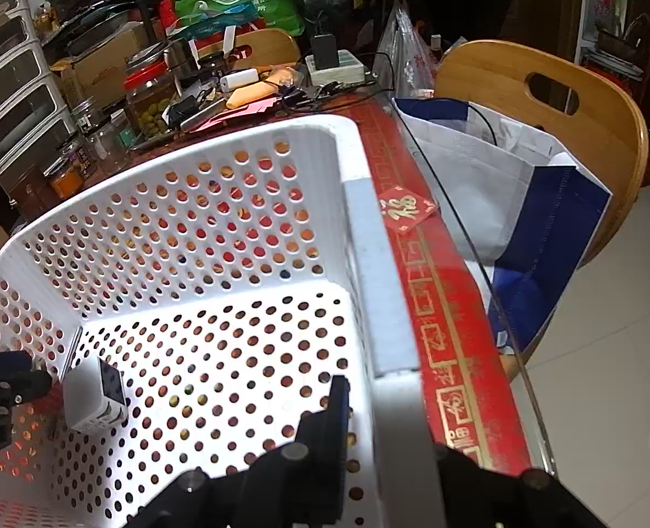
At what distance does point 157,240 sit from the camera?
215 millimetres

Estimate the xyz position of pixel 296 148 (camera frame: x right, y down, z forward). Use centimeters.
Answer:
(-1.6, -6.2, 17.1)

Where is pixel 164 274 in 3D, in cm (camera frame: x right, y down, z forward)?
(-12.2, 0.5, 23.3)

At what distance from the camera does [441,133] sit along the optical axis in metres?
0.39

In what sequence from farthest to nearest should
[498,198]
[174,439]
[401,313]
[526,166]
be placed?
[498,198], [526,166], [174,439], [401,313]

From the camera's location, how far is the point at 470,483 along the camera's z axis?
6.3 cm

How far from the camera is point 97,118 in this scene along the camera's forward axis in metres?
0.54

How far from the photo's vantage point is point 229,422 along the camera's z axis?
0.607 ft

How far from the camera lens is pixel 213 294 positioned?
0.25 m

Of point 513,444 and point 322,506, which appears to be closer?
point 322,506

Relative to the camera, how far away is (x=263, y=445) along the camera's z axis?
171mm

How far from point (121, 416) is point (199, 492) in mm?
182

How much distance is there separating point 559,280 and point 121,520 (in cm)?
56.1

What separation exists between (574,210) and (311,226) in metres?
0.35

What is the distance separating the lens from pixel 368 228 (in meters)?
0.10

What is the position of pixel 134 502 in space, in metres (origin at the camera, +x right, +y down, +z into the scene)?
(-0.133, 0.150, 0.152)

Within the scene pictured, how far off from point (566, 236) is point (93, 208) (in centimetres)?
50.6

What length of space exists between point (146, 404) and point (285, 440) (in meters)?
0.11

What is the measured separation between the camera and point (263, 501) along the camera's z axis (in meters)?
0.06

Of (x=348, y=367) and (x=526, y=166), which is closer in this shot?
(x=348, y=367)

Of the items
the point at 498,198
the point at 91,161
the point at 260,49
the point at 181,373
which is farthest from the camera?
the point at 260,49

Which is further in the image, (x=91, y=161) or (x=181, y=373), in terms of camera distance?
(x=91, y=161)

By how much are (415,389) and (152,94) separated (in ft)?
2.13
